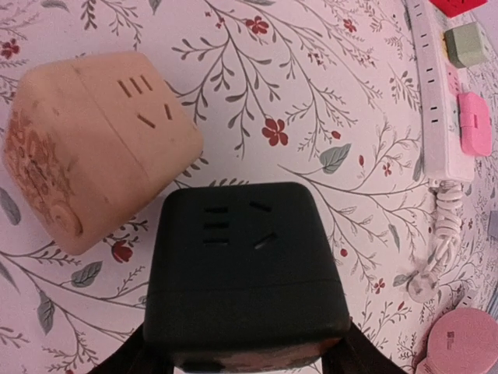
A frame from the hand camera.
[request] Shove the tan cube socket seen at (93, 140) toward the black cube socket seen at (241, 265): does it go right or left in this picture?
[reply] right
[request] For someone behind the camera facing the same way, is the tan cube socket seen at (93, 140) on their right-hand side?
[reply] no
